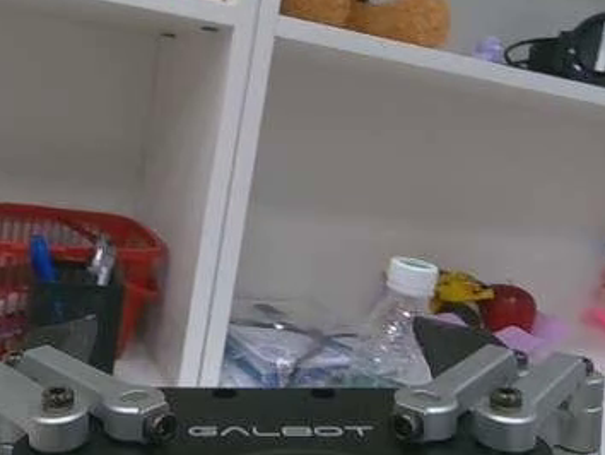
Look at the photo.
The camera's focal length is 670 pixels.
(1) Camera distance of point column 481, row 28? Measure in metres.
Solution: Roughly 0.951 metres.
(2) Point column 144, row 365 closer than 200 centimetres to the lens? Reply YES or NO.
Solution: YES.
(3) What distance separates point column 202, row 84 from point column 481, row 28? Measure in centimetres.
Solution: Roughly 50.8 centimetres.
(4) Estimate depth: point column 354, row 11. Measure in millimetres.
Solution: Roughly 703 millimetres.
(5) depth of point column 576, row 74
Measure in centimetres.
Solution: Roughly 82.3 centimetres.
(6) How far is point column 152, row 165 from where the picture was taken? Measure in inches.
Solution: Roughly 28.8 inches.
